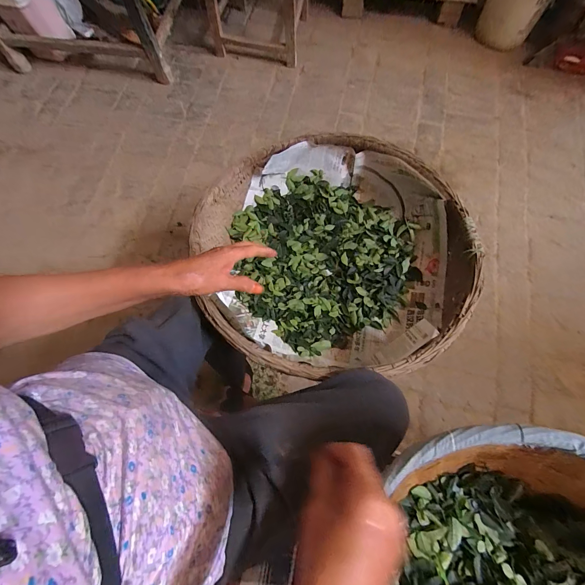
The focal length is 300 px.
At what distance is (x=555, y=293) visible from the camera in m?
1.163

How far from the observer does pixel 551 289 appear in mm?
1164

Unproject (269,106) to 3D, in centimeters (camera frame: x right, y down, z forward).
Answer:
(-11.0, -91.0, 145.8)

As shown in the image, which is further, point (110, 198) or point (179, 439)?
point (110, 198)

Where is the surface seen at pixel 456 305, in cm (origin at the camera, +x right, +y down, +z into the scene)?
(32.6, 2.6, 59.3)

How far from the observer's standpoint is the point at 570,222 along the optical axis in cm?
121.6

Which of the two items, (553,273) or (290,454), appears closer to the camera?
(290,454)

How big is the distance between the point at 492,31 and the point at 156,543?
7.091 feet

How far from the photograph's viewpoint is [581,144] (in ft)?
4.630

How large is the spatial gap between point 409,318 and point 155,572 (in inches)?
23.85

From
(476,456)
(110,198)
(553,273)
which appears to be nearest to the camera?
(476,456)

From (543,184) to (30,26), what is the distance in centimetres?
232.3

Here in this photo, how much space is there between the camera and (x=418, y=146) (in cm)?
133.1

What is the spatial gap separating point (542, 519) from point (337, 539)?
1.167 ft

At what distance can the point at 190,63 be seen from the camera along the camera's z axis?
58.71 inches

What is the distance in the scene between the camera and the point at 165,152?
1.378 meters

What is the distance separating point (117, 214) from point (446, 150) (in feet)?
4.894

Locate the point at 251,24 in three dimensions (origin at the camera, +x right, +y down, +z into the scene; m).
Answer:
(-0.226, -1.492, 1.662)

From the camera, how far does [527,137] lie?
139.1cm

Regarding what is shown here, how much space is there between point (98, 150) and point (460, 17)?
6.227 ft

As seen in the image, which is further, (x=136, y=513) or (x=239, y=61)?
(x=239, y=61)

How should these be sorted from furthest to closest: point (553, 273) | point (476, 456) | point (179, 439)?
point (553, 273), point (476, 456), point (179, 439)

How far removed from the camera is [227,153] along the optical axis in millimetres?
1382
